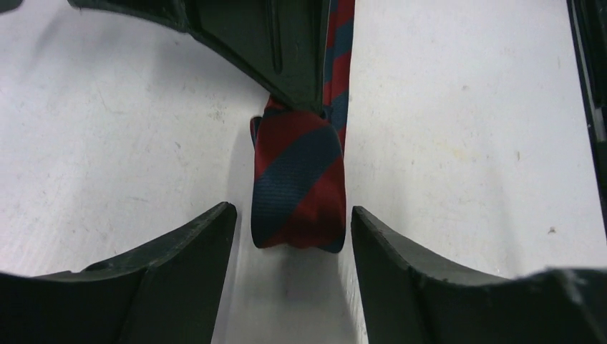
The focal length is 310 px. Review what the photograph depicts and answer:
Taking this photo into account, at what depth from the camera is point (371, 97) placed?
202 mm

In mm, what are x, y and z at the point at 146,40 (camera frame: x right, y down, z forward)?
(-98, -85, 193)

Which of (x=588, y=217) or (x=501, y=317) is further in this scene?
(x=588, y=217)

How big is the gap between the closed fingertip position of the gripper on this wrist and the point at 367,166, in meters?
0.062

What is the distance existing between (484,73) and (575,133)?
7.5 cm

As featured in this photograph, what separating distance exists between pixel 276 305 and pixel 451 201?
0.118m

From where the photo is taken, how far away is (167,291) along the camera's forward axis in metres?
0.068

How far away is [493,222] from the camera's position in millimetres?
185

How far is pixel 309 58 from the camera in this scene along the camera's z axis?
15.2 centimetres

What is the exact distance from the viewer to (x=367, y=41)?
0.216 metres

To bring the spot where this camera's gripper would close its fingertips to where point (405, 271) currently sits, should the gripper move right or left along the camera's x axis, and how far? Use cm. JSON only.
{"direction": "right", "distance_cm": 3.0}

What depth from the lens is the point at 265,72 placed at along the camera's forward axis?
0.496 feet

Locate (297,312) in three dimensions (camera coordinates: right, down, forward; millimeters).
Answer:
(-2, 68, 155)

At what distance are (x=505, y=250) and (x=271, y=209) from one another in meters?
0.146

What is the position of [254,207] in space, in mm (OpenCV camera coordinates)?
(-19, 13, 127)

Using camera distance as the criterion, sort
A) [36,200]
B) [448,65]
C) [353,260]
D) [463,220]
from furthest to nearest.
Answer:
[448,65]
[463,220]
[36,200]
[353,260]

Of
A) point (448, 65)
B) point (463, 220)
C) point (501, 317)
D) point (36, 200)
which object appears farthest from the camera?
point (448, 65)

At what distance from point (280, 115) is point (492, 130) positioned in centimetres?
14.9

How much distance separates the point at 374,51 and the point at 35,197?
0.717 ft

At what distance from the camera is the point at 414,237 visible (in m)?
0.175

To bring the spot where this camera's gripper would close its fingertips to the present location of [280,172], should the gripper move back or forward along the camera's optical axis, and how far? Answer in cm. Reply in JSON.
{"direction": "back", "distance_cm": 2.0}

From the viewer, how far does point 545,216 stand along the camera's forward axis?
0.626ft

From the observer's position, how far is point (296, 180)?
129 mm

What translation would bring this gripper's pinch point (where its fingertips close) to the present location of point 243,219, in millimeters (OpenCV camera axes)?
(-26, 6, 17)

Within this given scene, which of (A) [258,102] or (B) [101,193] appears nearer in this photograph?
(B) [101,193]

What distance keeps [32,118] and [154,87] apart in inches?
2.60
